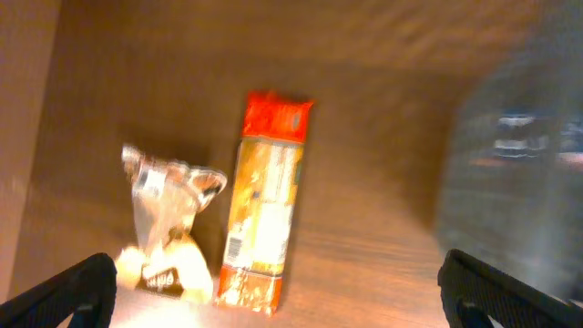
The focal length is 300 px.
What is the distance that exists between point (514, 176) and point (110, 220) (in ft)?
1.908

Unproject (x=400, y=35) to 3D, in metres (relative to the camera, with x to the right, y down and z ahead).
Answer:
(0.149, -0.181, 0.409)

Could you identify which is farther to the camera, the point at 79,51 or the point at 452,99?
the point at 79,51

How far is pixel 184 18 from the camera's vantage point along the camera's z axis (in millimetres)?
471

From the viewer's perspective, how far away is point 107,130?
0.487m

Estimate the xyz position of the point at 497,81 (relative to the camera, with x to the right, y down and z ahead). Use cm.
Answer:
(26.8, -10.9, 38.3)

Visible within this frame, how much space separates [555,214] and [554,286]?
0.271 feet

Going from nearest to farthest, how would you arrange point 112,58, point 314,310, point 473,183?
point 473,183, point 314,310, point 112,58

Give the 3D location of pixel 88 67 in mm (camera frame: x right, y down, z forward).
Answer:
(-348, -166, 499)

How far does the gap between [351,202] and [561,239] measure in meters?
0.243

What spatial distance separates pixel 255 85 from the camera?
444mm

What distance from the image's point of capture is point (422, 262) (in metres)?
0.391

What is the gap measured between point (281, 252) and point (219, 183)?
12.5 centimetres

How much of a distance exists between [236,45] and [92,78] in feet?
0.854

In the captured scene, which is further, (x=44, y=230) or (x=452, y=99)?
(x=44, y=230)

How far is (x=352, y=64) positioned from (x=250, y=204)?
0.802 ft

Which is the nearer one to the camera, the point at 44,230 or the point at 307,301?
the point at 307,301

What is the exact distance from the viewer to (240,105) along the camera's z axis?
447mm

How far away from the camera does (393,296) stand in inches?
15.59

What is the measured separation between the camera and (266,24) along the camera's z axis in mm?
445

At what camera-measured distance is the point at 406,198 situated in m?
0.398

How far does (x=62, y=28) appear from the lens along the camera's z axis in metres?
0.513

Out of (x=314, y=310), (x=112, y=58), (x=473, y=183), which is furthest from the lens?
(x=112, y=58)
